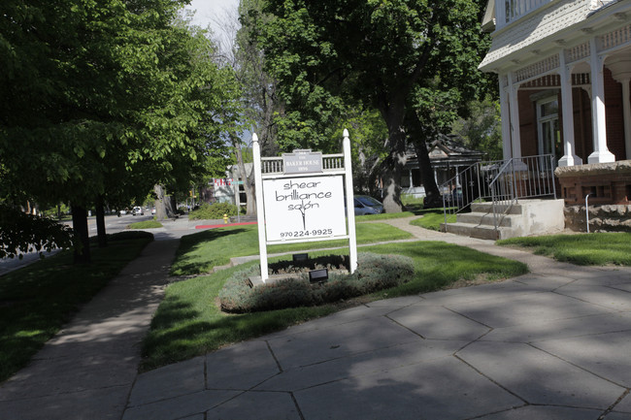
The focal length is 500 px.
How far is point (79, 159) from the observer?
719 centimetres

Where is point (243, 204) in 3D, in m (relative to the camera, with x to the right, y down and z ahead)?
(-8.90, -0.72, 61.41)

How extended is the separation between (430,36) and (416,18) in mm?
3104

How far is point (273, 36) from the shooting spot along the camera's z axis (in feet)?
68.1

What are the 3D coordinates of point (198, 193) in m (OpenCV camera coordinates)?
(-18.16, -2.56, 77.50)

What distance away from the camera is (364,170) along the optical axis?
48.2m

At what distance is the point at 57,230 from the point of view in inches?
313

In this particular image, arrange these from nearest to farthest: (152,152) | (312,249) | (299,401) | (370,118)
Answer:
(299,401)
(152,152)
(312,249)
(370,118)

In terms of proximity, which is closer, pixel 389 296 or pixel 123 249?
pixel 389 296

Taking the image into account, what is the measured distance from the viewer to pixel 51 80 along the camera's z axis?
24.6 feet

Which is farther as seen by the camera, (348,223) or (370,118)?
(370,118)

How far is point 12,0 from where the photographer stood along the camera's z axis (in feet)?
20.4

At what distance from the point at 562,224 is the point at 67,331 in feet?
33.9

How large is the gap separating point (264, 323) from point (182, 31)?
51.5 ft

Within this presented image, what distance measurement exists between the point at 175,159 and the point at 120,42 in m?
3.19

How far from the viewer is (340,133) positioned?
3978 centimetres

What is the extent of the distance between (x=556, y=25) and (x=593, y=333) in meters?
9.41

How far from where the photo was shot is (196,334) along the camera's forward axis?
6.00m

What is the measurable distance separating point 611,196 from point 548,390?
8.46 m

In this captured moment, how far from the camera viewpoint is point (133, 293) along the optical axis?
10.3 metres

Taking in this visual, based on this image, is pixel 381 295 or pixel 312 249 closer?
pixel 381 295

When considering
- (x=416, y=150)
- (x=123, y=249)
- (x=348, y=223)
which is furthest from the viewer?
(x=416, y=150)

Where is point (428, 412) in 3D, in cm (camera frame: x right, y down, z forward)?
(74, 132, 325)
